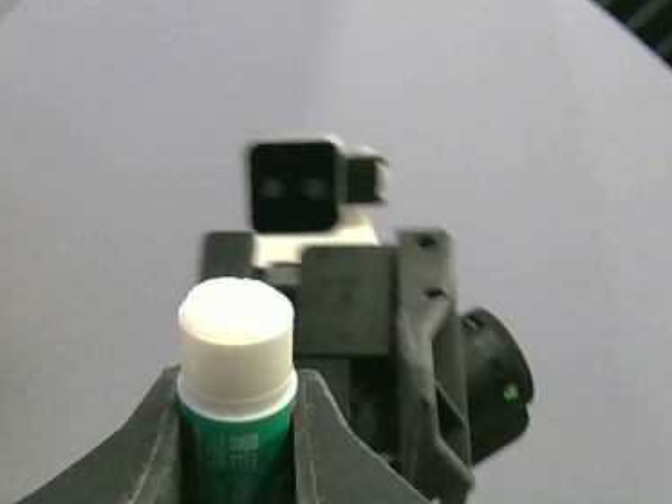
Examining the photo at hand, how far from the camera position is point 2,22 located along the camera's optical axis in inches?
32.63

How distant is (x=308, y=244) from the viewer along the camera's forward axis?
31.0 centimetres

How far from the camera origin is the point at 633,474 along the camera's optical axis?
0.77m

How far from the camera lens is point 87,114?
0.82 meters

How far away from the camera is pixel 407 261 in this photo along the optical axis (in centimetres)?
26.4

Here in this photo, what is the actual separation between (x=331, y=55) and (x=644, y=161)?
353mm

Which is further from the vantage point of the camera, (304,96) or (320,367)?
(304,96)

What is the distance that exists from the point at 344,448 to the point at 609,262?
74.1 centimetres

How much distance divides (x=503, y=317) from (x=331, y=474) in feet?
2.36

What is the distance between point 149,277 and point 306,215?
21.24 inches

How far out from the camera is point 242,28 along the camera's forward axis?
0.81 meters

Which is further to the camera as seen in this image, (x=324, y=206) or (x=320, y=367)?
(x=324, y=206)

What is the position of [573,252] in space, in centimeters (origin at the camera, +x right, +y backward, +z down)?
(25.3, -78.1, 0.1)

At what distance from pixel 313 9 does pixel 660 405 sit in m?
0.57

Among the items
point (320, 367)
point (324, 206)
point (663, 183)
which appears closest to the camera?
point (320, 367)

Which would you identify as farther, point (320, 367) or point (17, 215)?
point (17, 215)

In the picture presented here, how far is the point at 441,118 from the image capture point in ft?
2.60

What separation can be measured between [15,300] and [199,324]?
80.2 centimetres

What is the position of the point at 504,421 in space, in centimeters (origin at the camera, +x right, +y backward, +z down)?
(8.2, -34.7, 8.3)

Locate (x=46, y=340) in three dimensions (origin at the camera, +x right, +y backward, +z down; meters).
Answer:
(-0.346, -0.814, 0.105)

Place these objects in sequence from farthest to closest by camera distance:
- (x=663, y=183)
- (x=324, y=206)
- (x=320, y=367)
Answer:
(x=663, y=183), (x=324, y=206), (x=320, y=367)

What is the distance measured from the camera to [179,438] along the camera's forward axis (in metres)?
0.10

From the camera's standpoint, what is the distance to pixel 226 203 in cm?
80.6
